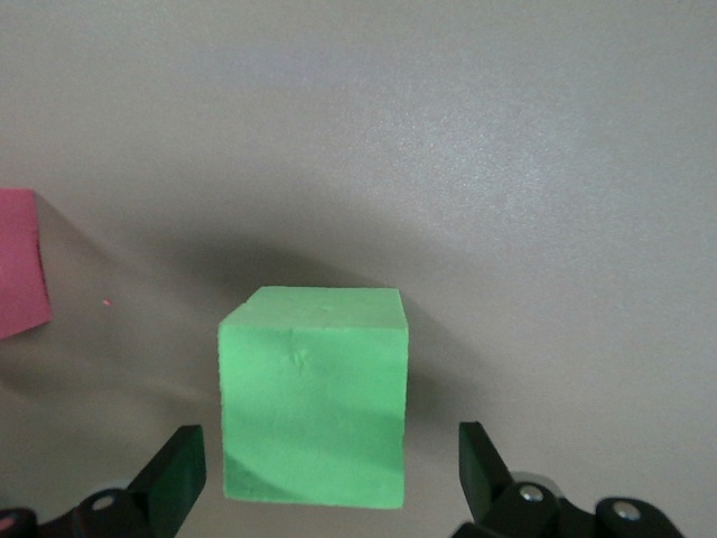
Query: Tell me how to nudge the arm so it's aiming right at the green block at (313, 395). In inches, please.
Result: 0.1 to the left, 1.1 up
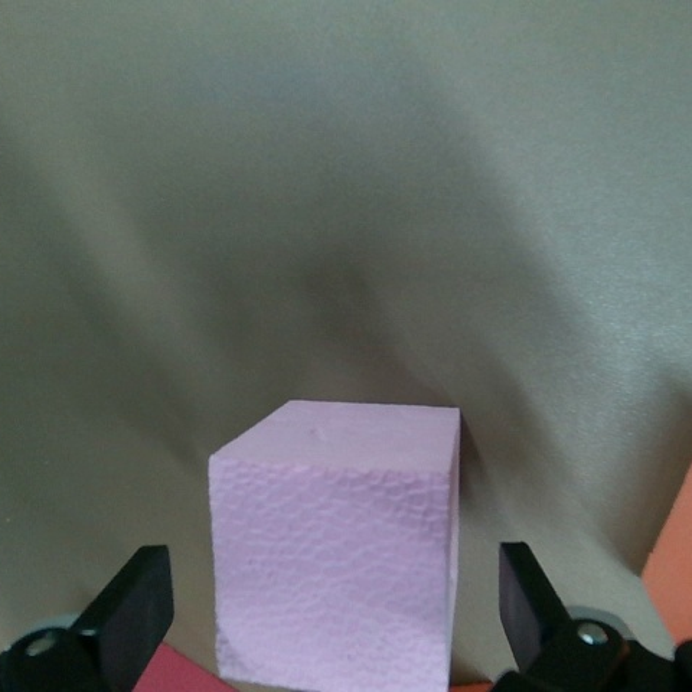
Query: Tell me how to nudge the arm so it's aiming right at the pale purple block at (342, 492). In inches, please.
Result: 0.1 to the right, 1.3 up
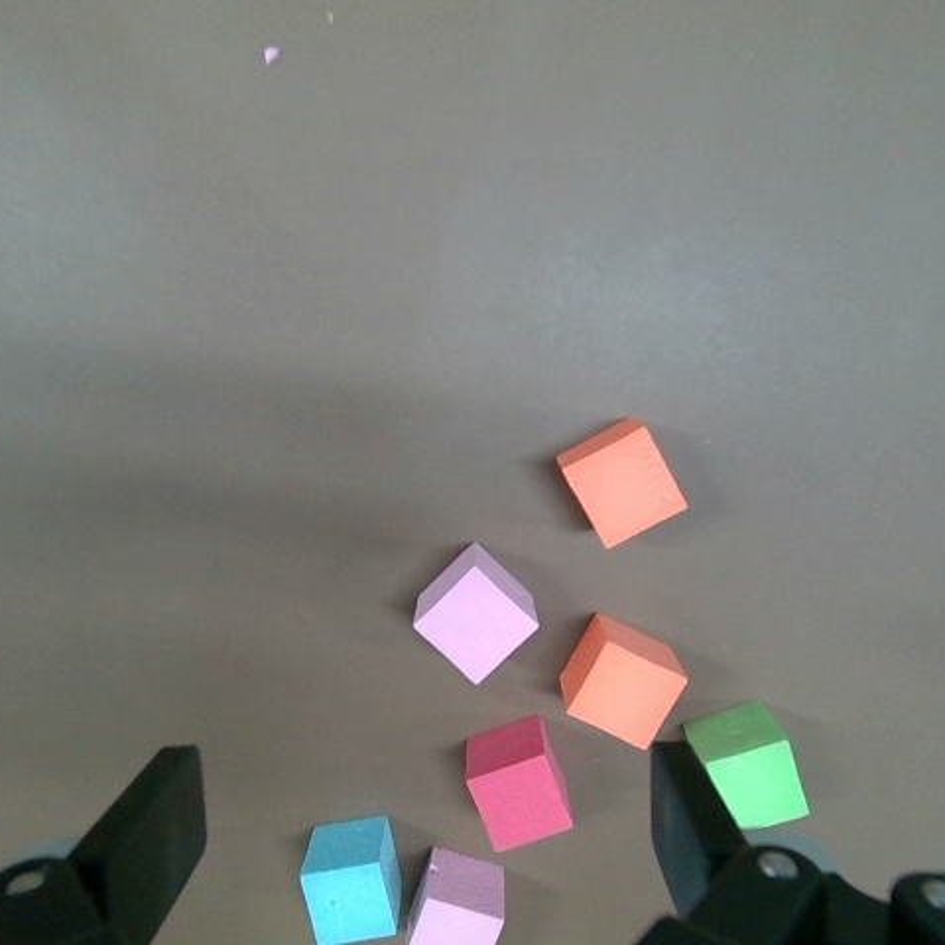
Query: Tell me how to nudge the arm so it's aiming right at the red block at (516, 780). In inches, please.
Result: 1.6 to the right, 7.6 down
